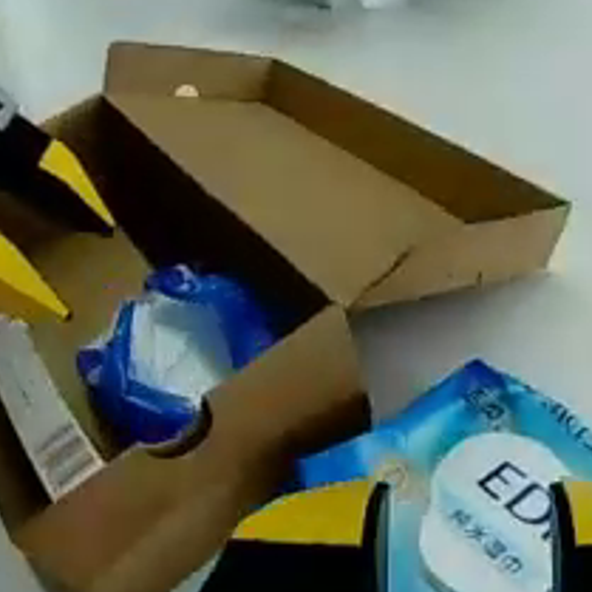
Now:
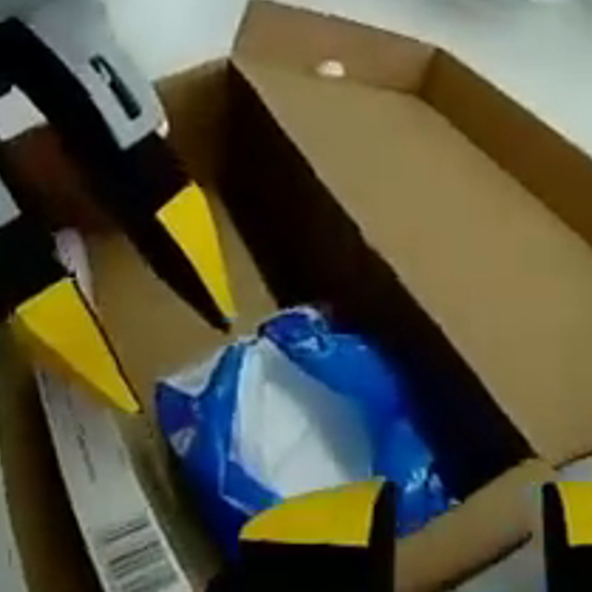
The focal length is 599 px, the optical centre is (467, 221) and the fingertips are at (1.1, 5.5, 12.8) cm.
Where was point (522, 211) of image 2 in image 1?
[352, 170]
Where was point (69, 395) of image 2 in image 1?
[7, 336]
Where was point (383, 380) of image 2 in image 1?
[239, 300]
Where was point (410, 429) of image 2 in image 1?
[262, 331]
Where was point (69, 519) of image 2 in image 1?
[14, 439]
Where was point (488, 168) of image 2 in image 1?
[324, 147]
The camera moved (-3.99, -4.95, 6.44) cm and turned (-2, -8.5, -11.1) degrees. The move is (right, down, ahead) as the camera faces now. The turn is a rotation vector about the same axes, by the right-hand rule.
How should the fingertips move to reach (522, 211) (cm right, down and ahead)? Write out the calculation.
In image 1: (352, 170)
Lens distortion: small
Corrected for the turn = (352, 170) rotated by (2, 8.5, 11.1) degrees = (455, 137)
Parallax in y = 137 - 211 = -74 px
Pixels from centre = 137 - 221 = -84 px
Depth = (focal length × move down - pixels from centre × move ahead) / parallax = (599 × (-4.95) - (-84) × 6.44) / (-74) = (-2965.05 - (-540.96)) / (-74) = -2424.09 / (-74) = 32.8 cm
Right of the camera = (x - centre x) × depth / focal length = (522 - 467) × 32.8 / 599 = 3.0 cm
Down from the camera = (y - centre y) × depth / focal length = (211 - 221) × 32.8 / 599 = -0.5 cm
From the fingertips = (right, down, depth) - fingertips = (3.0, -0.5, 32.8) - (1.1, 5.5, 12.8) = (1.9, -6.0, 20.0) cm
Between the fingers? no
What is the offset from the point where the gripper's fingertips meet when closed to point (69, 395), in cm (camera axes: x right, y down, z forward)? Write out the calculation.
In image 1: (7, 336)
Lens distortion: too large to triangulate
Depth by eye ≈ 18.1 cm
Right of the camera ≈ -14.9 cm
Down from the camera ≈ 6.5 cm
From the fingertips = (right, down, depth) - fingertips = (-14.9, 6.5, 18.1) - (1.1, 5.5, 12.8) = (-16.0, 1.0, 5.3) cm
Between the fingers? no
